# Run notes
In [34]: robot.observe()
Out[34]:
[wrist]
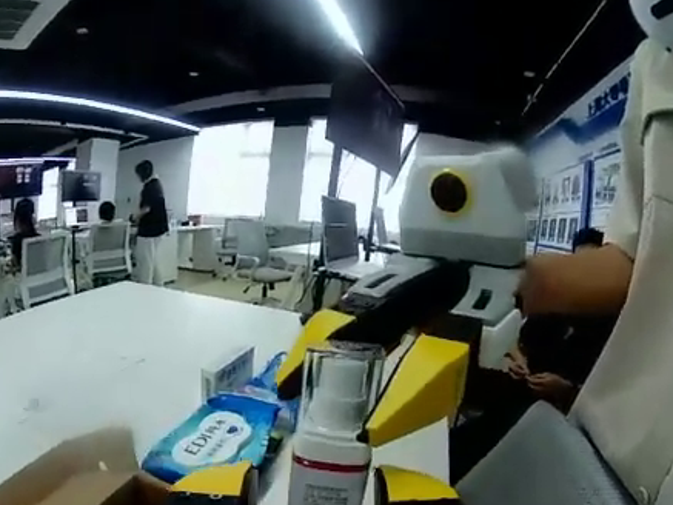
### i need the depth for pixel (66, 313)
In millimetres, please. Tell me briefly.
About 685 mm.

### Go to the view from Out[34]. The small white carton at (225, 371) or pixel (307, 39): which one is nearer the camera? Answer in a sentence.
The nearer one is the small white carton at (225, 371).

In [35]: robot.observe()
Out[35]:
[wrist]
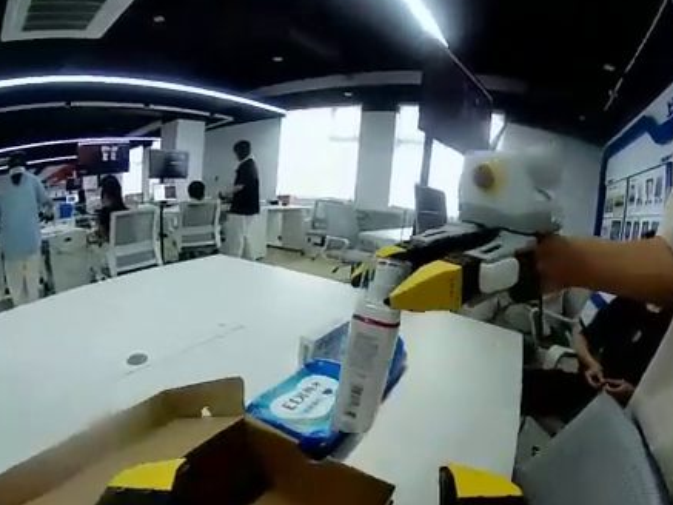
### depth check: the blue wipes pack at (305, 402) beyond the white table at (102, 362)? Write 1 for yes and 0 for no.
0

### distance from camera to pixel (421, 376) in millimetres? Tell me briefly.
525 mm, roughly.

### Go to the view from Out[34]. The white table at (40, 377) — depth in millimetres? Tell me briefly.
Approximately 374 mm.

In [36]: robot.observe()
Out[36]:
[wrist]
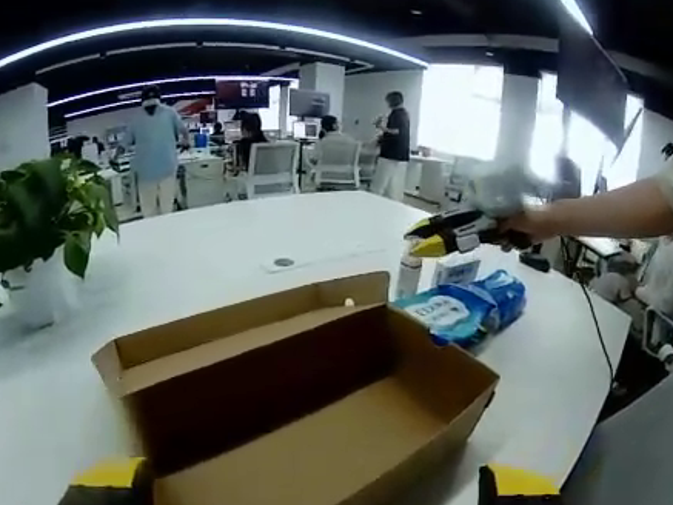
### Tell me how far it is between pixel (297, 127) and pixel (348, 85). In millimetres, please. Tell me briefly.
Close to 3367 mm.

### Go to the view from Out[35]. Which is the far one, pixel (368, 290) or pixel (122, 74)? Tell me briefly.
pixel (122, 74)

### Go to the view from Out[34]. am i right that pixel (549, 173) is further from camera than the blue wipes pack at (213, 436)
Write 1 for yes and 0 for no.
1

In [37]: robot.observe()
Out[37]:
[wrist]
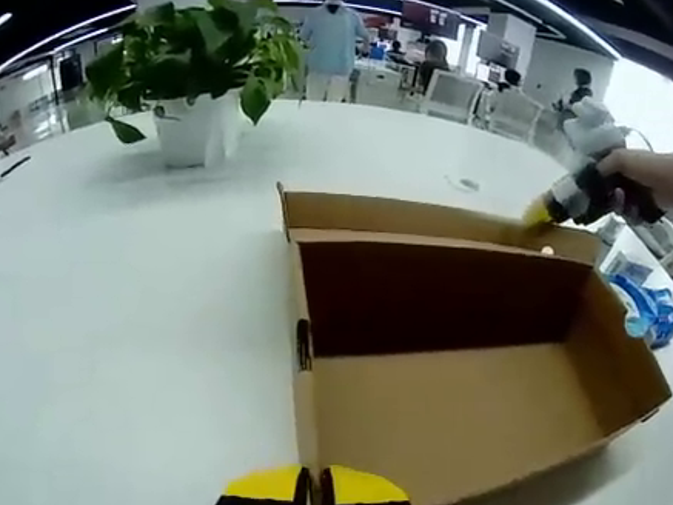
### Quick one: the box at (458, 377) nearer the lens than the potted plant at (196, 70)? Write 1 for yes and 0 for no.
1

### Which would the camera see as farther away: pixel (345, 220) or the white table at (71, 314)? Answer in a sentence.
Pixel (345, 220) sits farther back.

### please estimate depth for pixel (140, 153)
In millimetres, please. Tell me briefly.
Estimated at 556 mm.

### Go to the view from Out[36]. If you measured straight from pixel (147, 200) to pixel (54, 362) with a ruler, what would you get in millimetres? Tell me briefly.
Estimated: 2505 mm.

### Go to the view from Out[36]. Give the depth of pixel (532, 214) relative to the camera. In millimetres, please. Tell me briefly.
423 mm from the camera.

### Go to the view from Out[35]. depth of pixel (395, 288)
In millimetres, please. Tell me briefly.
Approximately 187 mm.

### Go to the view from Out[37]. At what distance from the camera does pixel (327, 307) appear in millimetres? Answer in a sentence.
That's 221 mm.

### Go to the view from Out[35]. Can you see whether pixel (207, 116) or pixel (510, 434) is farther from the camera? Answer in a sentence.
That's pixel (207, 116).

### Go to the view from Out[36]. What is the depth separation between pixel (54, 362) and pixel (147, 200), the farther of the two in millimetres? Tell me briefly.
Something like 2112 mm.

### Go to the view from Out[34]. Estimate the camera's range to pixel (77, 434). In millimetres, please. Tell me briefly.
Roughly 280 mm.

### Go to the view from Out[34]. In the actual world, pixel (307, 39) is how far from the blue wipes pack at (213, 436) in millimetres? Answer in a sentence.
I'd say 3402 mm.

